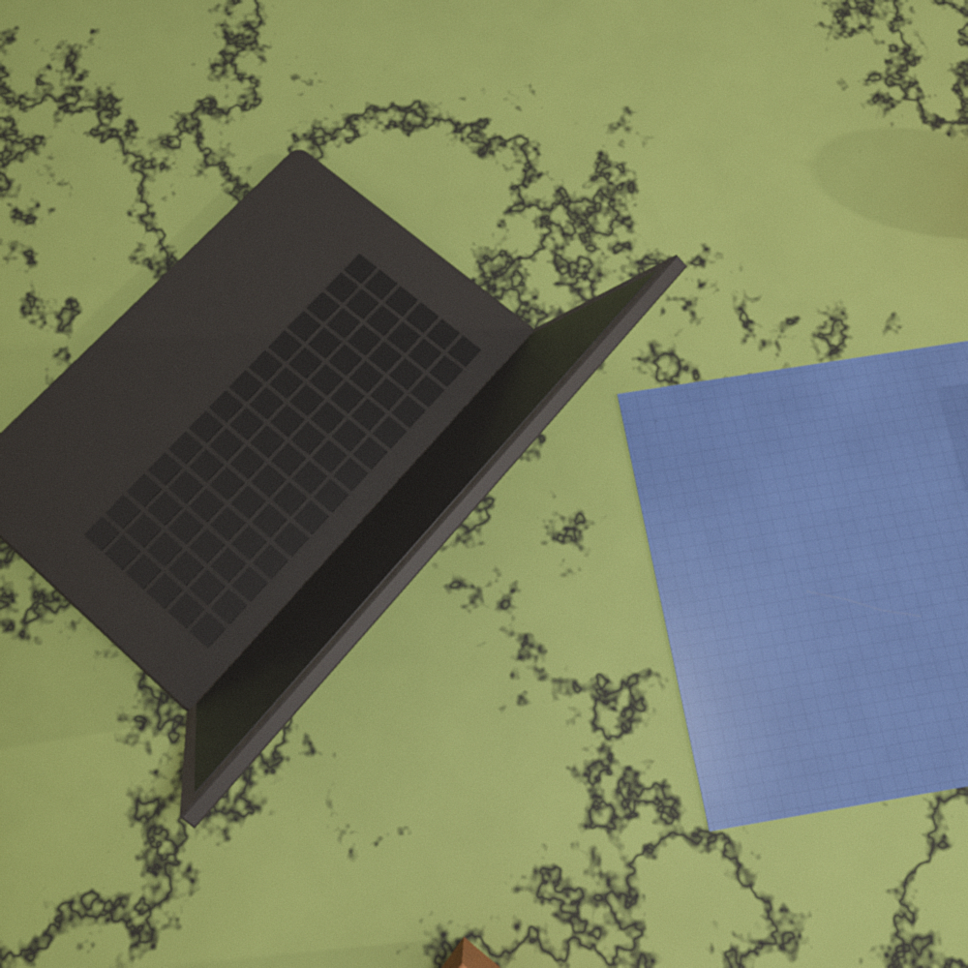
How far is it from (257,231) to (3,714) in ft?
1.18

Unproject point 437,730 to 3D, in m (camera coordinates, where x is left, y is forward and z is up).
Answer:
(0.029, 0.603, -0.154)

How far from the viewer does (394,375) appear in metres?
0.65

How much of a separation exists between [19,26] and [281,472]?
0.42 m

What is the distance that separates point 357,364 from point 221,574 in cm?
16.5

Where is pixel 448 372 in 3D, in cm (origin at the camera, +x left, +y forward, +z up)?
(2.4, 65.2, 7.5)

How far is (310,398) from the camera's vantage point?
64.6cm

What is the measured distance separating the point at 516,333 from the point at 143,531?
0.912 feet

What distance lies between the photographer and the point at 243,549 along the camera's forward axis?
0.62 metres

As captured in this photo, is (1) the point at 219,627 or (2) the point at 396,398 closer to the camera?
(1) the point at 219,627

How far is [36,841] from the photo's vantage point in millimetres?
585

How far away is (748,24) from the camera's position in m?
0.74

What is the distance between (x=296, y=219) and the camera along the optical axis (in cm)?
68.2

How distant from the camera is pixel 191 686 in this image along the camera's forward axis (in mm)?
597

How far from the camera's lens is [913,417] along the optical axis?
0.66 meters

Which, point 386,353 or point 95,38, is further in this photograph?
point 95,38

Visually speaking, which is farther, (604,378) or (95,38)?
(95,38)
